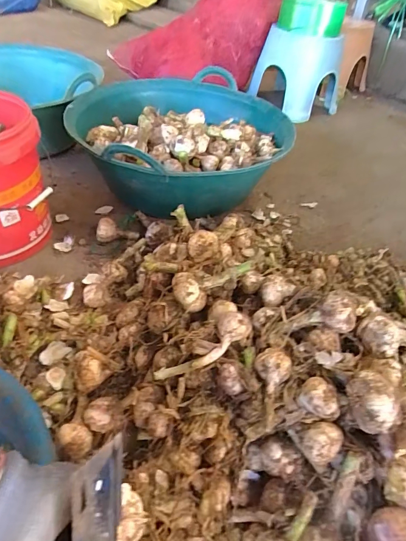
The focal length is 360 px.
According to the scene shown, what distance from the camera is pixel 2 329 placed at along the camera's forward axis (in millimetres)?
577

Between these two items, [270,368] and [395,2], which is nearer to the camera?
[270,368]

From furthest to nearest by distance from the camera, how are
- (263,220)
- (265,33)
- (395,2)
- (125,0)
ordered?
(125,0) > (395,2) > (265,33) > (263,220)

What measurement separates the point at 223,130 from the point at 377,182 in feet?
1.84

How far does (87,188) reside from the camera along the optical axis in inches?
38.25

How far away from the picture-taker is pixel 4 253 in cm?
71.4

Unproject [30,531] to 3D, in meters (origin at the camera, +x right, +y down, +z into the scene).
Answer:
(-0.117, 0.177, 0.246)

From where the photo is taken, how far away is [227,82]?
112.5 centimetres

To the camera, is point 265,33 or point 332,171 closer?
point 332,171

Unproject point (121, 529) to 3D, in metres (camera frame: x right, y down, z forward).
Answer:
(-0.062, 0.196, 0.274)

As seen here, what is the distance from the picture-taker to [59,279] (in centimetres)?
69.5

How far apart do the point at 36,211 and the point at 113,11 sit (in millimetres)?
2244

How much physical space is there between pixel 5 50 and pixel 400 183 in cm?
138.0

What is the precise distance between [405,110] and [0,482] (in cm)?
206.8

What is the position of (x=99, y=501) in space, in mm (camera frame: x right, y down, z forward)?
(-72, 162, 254)

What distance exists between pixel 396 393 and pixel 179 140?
627mm

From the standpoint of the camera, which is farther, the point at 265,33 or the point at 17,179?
the point at 265,33

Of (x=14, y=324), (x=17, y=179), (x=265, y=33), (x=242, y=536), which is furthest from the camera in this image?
(x=265, y=33)

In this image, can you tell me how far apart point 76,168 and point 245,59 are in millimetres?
878

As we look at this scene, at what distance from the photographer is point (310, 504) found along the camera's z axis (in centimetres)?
39.3

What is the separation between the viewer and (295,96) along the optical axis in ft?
4.75

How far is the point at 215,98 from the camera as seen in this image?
1097mm

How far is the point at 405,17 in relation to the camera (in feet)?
5.91
